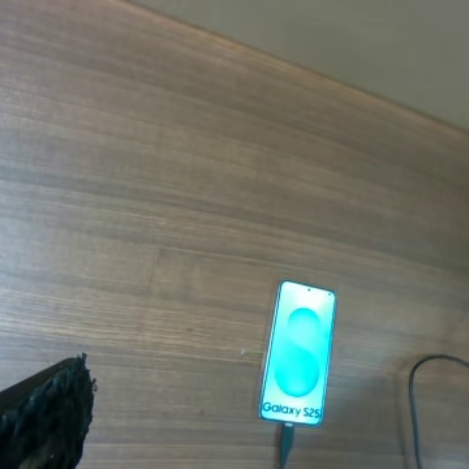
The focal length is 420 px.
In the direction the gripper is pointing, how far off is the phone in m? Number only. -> 0.268
